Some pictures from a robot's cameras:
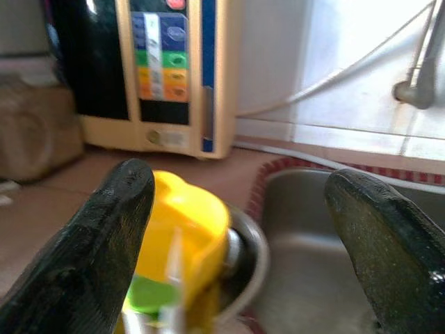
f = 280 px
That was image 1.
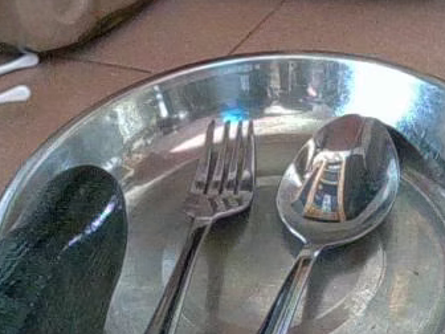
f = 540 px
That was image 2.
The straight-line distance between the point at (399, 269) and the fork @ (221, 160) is 3.1 inches.
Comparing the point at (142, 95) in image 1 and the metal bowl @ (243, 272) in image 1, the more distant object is the point at (142, 95) in image 1.
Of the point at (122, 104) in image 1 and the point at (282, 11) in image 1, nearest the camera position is the point at (122, 104) in image 1.
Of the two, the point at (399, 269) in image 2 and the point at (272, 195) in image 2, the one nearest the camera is the point at (399, 269) in image 2.
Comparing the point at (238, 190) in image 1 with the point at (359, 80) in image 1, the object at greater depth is the point at (359, 80) in image 1.
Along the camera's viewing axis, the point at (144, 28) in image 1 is 13.3 inches out.
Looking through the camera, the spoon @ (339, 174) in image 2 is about 7.2 inches away.
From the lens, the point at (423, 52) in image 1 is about 16.0 inches away.
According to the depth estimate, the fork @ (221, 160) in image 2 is 8.1 inches from the camera.
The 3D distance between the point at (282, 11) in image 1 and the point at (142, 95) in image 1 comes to 10.6 inches.
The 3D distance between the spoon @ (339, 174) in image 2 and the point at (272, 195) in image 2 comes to 1.1 inches.
